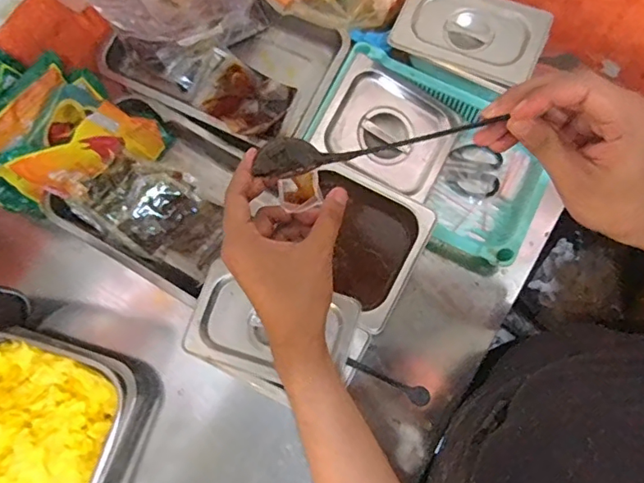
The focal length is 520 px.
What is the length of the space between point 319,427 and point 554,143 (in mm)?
256

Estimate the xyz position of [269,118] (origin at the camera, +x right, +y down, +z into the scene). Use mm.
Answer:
(-69, -168, 721)

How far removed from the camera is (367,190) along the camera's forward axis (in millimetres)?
603

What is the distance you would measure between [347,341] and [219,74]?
37.9 centimetres

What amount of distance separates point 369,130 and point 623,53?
38.6 cm

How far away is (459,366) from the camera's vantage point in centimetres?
64.1

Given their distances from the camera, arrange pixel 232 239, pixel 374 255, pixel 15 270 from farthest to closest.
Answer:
pixel 15 270
pixel 374 255
pixel 232 239

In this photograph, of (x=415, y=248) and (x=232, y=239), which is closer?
(x=232, y=239)

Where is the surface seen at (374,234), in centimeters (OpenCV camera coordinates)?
(6.3, -0.7, 59.4)

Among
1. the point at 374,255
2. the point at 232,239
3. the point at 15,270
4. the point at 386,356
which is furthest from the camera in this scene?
the point at 15,270

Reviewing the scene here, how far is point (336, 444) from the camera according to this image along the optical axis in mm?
373

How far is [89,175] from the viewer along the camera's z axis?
681 millimetres

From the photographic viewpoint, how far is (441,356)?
2.121 ft

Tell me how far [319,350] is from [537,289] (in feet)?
3.04

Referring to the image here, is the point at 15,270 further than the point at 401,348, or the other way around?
the point at 15,270

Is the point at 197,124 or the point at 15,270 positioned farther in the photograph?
the point at 15,270

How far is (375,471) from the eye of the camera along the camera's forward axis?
376 mm

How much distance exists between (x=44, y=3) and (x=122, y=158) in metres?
0.19

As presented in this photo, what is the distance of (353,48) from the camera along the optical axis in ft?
2.26

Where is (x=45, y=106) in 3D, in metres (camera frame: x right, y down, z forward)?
(-0.323, -0.160, 0.644)

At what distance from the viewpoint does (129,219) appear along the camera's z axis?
68.6 cm

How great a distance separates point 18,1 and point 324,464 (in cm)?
60.0

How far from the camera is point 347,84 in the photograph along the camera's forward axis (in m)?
0.67
